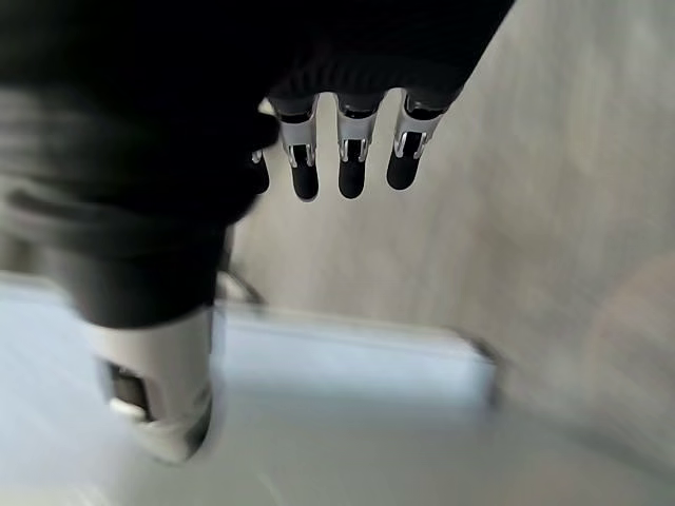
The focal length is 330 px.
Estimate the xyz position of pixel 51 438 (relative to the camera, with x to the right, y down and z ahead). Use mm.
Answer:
(-435, 274, 535)

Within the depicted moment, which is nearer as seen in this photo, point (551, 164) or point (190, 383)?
point (190, 383)

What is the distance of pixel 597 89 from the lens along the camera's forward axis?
2.523 ft

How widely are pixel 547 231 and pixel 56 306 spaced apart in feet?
3.358

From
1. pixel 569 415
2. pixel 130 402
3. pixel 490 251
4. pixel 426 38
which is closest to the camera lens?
pixel 426 38

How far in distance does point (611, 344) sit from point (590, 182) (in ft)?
1.153

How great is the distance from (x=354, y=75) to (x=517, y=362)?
918 mm

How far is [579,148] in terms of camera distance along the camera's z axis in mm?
779

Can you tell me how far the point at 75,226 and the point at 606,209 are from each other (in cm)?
91.3

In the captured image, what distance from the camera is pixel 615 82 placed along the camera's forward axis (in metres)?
0.735

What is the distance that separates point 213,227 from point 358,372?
26.30 inches

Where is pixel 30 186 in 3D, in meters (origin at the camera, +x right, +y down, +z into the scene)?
(-0.056, -0.016, 0.064)

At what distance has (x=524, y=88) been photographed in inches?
37.76

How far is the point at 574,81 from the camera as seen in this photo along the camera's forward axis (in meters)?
0.826

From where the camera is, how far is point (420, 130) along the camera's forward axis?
0.128 meters

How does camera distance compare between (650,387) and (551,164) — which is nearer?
(650,387)

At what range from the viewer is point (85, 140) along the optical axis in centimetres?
5.7

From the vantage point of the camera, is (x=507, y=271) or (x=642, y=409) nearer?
(x=642, y=409)

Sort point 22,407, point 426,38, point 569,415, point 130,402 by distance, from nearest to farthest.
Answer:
point 426,38 < point 130,402 < point 22,407 < point 569,415

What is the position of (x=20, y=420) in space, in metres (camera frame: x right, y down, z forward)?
(-0.476, 0.241, 0.524)

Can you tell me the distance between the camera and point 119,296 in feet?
0.311

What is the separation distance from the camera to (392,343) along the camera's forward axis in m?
0.744

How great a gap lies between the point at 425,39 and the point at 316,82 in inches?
0.90
